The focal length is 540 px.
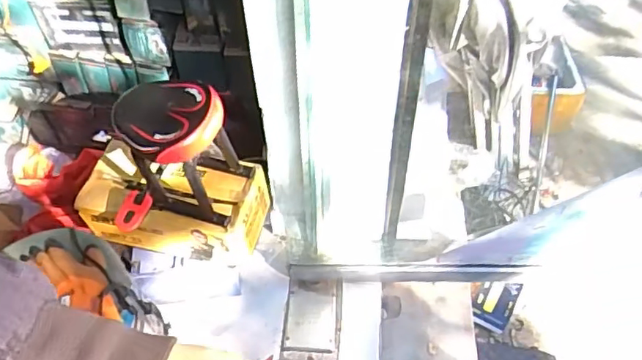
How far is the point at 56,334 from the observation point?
0.920 feet

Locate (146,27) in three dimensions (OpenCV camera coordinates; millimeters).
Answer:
(-415, -364, 1290)

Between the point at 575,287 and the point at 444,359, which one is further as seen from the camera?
the point at 575,287

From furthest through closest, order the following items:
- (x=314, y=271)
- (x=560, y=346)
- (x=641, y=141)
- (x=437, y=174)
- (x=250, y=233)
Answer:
(x=641, y=141), (x=437, y=174), (x=560, y=346), (x=314, y=271), (x=250, y=233)

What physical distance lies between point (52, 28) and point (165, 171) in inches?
18.52

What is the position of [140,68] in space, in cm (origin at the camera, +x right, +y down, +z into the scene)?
(-46.7, -28.9, 140.0)

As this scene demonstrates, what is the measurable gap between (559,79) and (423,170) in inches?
24.80

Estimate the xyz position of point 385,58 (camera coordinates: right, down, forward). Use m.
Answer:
(0.141, -0.264, 1.177)

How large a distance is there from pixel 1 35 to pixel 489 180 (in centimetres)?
152.0

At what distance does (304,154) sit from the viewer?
126.9 cm

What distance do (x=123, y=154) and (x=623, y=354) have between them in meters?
1.49

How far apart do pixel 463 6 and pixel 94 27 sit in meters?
0.91

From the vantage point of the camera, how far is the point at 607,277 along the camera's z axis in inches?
64.07

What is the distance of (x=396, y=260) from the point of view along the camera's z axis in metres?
1.43

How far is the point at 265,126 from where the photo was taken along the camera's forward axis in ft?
4.14

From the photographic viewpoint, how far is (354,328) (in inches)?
55.24

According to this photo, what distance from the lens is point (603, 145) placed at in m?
2.09

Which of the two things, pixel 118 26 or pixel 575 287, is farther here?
pixel 575 287

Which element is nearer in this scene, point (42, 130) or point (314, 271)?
point (314, 271)

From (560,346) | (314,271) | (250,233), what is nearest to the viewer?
(250,233)

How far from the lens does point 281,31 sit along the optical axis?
0.99 meters

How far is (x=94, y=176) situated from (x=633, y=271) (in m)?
1.52

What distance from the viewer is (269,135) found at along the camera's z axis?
1.28 m
